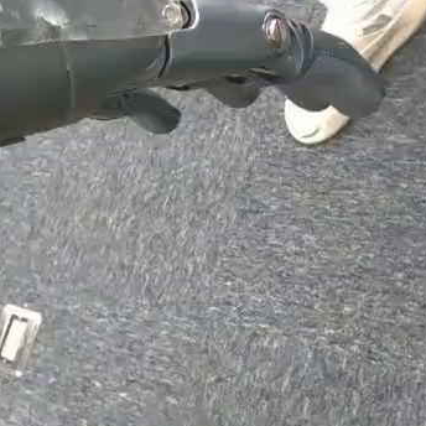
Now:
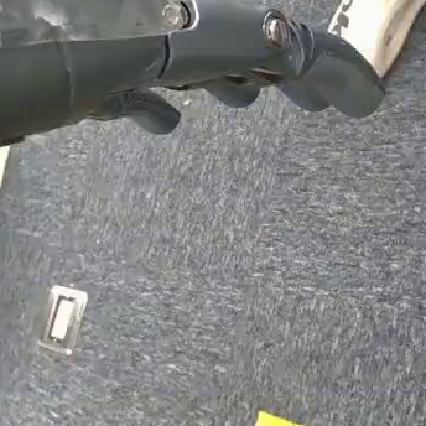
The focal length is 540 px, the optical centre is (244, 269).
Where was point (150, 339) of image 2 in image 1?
[103, 366]
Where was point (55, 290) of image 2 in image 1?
[7, 309]
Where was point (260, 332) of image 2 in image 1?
[213, 366]
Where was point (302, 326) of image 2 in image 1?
[255, 362]
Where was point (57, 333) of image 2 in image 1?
[7, 354]
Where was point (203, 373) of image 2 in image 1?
[154, 404]
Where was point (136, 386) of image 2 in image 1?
[85, 414]
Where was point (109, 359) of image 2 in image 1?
[59, 384]
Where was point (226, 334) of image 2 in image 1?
[179, 366]
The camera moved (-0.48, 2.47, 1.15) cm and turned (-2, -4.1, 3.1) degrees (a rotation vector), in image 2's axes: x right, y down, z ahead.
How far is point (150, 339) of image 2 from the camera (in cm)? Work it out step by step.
Match in image 1: (103, 366)
Lens distortion: small
Corrected for the turn = (103, 366) rotated by (2, 4.1, -3.1) degrees = (149, 352)
Shift in y = 352 - 339 = 13 px
Pixels from centre = 352 - 269 = 83 px
Depth = (focal length · move down - pixels from centre · move ahead) / shift = (540 · 2.47 - 83 · 1.15) / 13 = (1333.8 - 95.45) / 13 = 1238.35 / 13 = 95.3 cm
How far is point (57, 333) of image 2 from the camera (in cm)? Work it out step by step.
Match in image 1: (7, 354)
Lens distortion: small
Corrected for the turn = (7, 354) rotated by (2, 4.1, -3.1) degrees = (57, 344)
Shift in y = 344 - 333 = 11 px
Pixels from centre = 344 - 269 = 75 px
Depth = (focal length · move down - pixels from centre · move ahead) / shift = (540 · 2.47 - 75 · 1.15) / 11 = (1333.8 - 86.25) / 11 = 1247.55 / 11 = 113.4 cm
